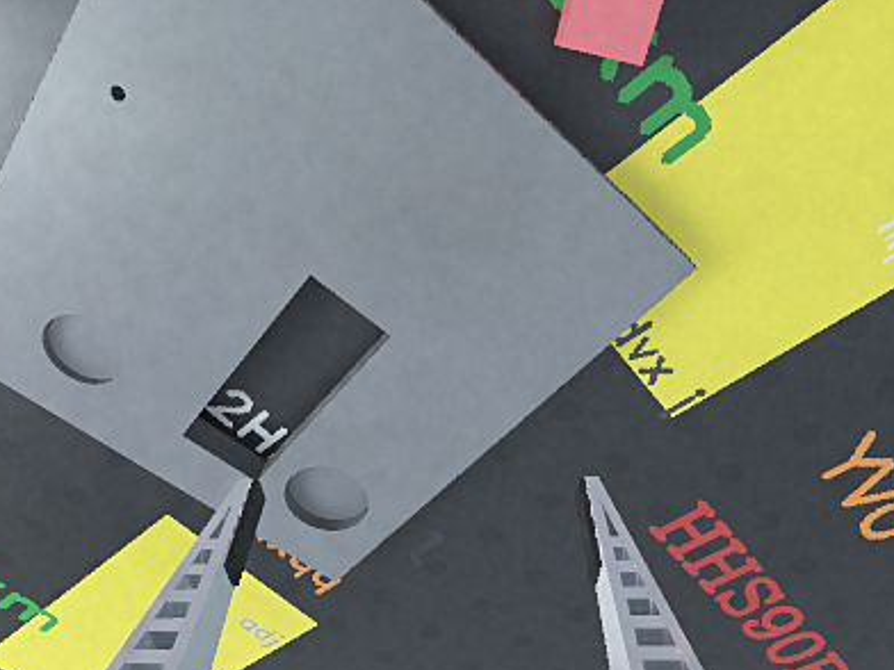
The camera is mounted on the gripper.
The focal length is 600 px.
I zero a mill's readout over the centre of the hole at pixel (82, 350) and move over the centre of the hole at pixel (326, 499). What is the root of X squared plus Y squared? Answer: ~0.107 meters
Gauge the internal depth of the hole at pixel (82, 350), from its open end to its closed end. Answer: ~0.004 meters
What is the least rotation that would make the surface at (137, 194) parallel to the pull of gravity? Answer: ~90 degrees
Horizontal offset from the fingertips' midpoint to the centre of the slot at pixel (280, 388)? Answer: ~0.067 meters
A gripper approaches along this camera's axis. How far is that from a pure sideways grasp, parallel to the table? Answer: ~63 degrees
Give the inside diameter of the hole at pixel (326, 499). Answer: ~0.035 meters
